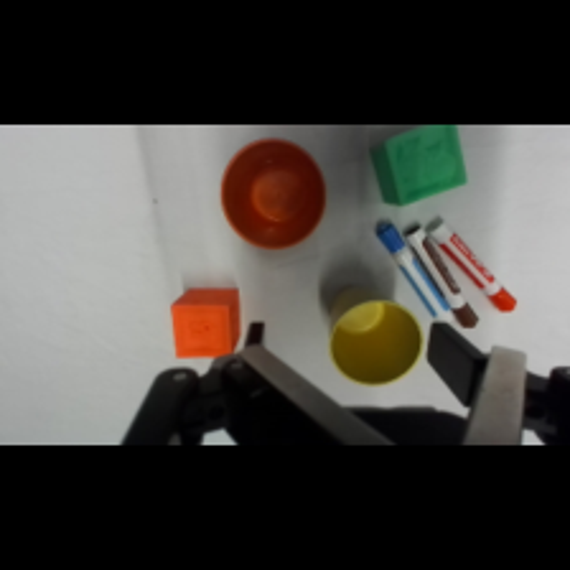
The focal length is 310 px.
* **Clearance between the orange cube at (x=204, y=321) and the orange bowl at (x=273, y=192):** 66 mm
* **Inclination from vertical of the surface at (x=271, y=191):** 89°
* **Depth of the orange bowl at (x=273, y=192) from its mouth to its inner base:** 77 mm
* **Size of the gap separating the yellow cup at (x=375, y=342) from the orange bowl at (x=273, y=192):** 69 mm
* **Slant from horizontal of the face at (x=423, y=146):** 1°
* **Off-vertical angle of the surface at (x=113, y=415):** 90°
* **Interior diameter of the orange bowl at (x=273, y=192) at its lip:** 75 mm
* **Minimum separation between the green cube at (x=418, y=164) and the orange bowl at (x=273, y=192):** 56 mm
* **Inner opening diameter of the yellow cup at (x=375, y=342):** 74 mm
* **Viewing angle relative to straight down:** 15°
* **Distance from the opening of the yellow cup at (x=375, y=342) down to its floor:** 74 mm
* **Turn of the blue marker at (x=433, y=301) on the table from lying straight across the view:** 53°
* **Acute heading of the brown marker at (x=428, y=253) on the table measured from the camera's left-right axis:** 54°
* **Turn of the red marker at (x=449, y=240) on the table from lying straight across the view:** 44°
